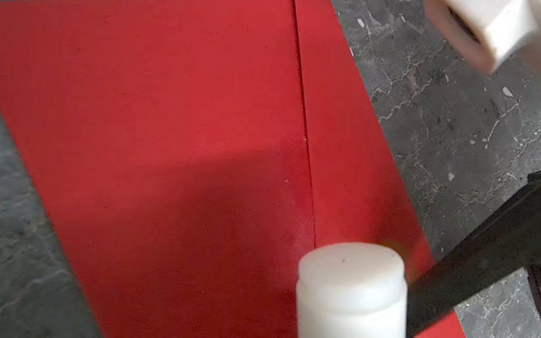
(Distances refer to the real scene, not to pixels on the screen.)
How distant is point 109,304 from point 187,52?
72 millimetres

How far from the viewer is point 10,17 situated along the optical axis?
0.111 meters

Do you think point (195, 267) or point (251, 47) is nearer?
point (195, 267)

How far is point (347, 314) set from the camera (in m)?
0.062

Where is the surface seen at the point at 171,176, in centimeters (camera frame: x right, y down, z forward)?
(-2.7, 0.2, 11.3)

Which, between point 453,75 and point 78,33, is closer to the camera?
point 78,33

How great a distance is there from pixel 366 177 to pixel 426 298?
2.01 inches

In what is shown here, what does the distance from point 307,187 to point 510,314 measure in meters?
0.120

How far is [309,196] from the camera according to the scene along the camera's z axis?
4.96 inches

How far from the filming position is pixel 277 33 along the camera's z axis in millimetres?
138

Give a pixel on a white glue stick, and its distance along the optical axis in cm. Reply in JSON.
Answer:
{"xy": [350, 314], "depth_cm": 6.1}

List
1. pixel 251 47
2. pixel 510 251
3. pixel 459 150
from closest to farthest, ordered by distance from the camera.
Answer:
1. pixel 510 251
2. pixel 251 47
3. pixel 459 150

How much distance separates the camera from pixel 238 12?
0.134 m

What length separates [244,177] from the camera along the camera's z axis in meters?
0.120

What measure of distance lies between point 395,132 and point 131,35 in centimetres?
9.9

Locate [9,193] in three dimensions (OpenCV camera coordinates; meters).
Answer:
(-0.059, 0.006, 0.101)

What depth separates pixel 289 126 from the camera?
13.0 cm

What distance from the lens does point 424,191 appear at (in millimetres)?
147
